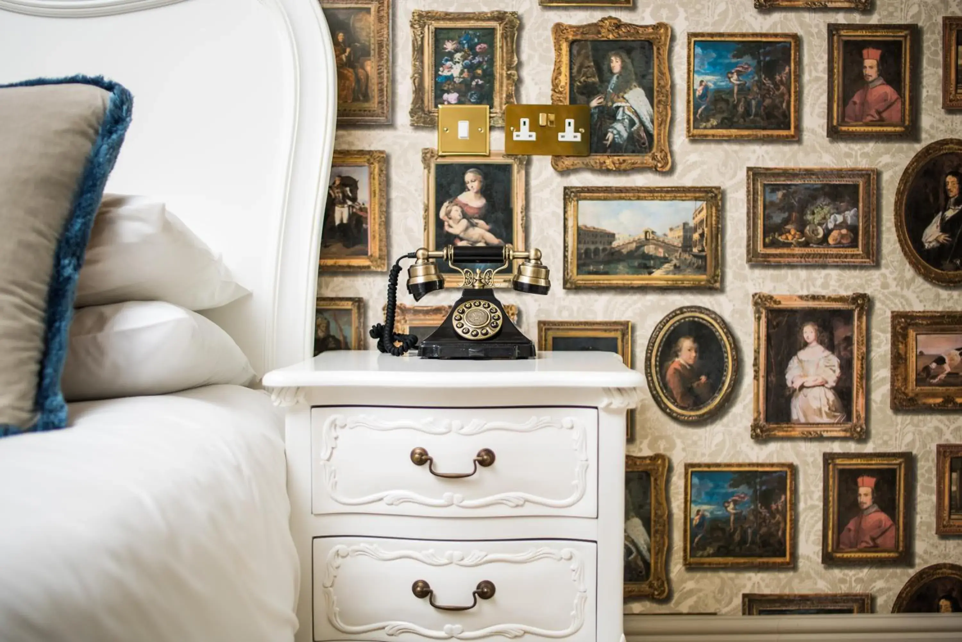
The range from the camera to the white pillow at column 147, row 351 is 123.4 centimeters.
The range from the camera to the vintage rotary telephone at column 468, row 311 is 144.0 centimeters.
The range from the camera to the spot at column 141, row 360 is 123.1 centimeters.
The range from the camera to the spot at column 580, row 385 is 121.7 centimeters.
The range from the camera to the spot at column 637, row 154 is 163.4 centimeters.
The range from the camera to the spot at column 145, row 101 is 155.4 centimeters.
